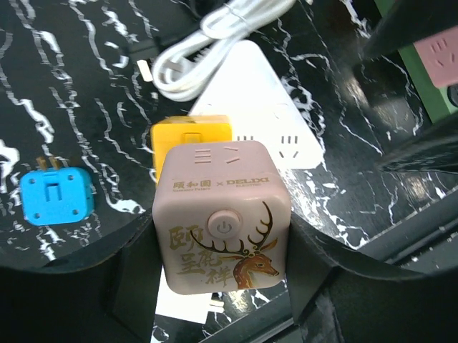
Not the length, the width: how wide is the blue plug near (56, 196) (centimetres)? 6.9 centimetres.
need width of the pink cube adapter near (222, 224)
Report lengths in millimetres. 54 millimetres.
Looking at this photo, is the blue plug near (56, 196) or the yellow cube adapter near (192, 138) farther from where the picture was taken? The blue plug.
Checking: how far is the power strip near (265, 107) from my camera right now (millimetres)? 255 millimetres.
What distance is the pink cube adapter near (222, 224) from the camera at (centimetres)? 11.1 centimetres.
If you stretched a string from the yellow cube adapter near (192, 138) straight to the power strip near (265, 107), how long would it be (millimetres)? 87 millimetres.
